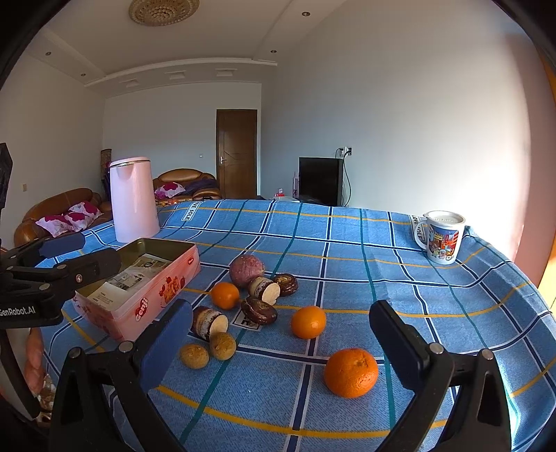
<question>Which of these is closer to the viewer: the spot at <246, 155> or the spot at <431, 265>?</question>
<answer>The spot at <431, 265> is closer to the camera.</answer>
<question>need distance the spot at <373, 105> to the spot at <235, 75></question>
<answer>Roughly 340 centimeters.</answer>
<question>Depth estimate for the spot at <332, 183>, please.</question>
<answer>Roughly 173 centimeters.</answer>
